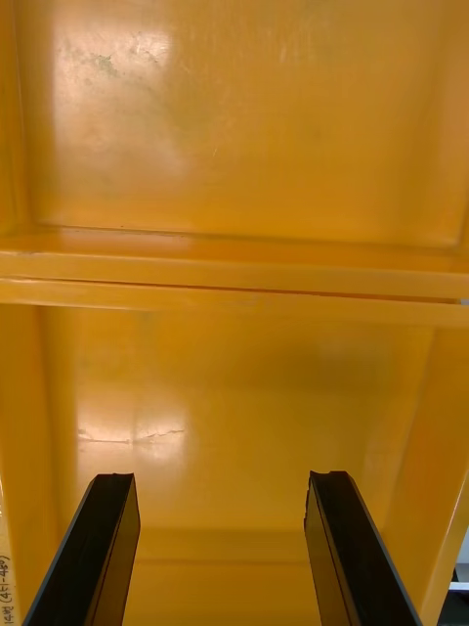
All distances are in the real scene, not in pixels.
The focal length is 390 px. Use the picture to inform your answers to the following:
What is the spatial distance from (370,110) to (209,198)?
11.9cm

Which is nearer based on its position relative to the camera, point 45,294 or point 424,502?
point 45,294

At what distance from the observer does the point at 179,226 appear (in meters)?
0.263

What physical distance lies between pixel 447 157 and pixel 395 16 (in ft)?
0.307

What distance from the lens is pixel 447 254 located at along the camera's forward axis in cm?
26.6

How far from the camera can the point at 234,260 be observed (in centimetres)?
21.2

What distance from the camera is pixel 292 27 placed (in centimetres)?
23.1

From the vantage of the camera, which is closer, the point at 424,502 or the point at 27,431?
the point at 27,431

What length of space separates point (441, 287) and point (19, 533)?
0.325m

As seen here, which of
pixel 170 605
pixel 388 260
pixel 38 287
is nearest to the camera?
pixel 38 287

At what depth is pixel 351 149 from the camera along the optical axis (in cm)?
25.3

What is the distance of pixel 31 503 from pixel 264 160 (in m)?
0.300

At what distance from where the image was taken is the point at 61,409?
304 millimetres

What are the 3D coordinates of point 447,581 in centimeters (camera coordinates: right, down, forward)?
(17.3, 21.5, 29.4)

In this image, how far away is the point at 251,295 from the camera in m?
0.215

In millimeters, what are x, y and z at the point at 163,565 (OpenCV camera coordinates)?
(-57, 243, 352)

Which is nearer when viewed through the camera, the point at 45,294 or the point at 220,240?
the point at 45,294

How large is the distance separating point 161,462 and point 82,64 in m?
0.296

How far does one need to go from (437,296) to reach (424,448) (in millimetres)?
152

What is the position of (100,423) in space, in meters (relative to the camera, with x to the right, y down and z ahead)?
(-0.101, 0.096, 0.309)

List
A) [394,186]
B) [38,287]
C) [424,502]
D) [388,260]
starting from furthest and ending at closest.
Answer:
1. [424,502]
2. [394,186]
3. [388,260]
4. [38,287]

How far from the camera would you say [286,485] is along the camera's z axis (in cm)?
33.5

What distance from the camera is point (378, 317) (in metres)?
0.221
